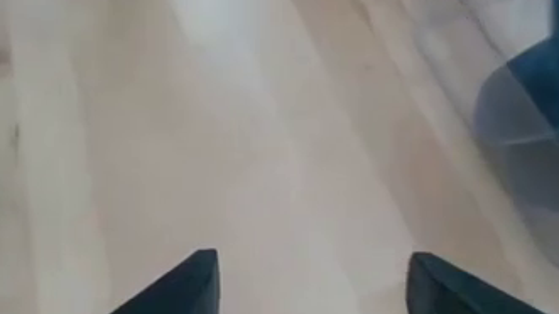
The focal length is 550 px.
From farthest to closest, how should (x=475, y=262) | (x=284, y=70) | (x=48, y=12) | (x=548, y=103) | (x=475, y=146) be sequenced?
(x=48, y=12) > (x=284, y=70) > (x=475, y=146) > (x=475, y=262) > (x=548, y=103)

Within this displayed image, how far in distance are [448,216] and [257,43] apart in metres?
0.205

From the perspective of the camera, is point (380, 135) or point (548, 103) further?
point (380, 135)

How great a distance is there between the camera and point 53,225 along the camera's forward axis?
36.8 centimetres

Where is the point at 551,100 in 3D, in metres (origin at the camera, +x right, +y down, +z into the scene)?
(0.147, -0.030, 0.304)

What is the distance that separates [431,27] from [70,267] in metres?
0.325

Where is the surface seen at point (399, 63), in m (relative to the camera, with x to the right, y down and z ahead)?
(0.091, -0.071, 0.430)

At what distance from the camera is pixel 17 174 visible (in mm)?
393

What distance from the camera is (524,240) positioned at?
34.4 centimetres

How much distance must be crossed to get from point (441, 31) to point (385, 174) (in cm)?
14.2

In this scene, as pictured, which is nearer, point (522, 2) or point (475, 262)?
point (475, 262)

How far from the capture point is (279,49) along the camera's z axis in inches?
17.50

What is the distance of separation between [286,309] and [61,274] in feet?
0.484

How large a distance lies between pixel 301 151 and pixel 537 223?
0.160 meters

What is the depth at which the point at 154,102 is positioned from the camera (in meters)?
0.423

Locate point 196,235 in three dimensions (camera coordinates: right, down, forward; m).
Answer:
(-0.055, 0.052, 0.358)

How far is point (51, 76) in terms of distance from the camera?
0.444 m

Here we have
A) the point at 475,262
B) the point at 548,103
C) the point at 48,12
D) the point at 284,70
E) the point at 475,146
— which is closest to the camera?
the point at 548,103

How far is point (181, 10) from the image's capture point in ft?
1.563

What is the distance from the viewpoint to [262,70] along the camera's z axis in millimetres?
434

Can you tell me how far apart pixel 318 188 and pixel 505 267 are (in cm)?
12.7

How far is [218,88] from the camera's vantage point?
1.397ft

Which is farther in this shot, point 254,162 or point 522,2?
point 522,2
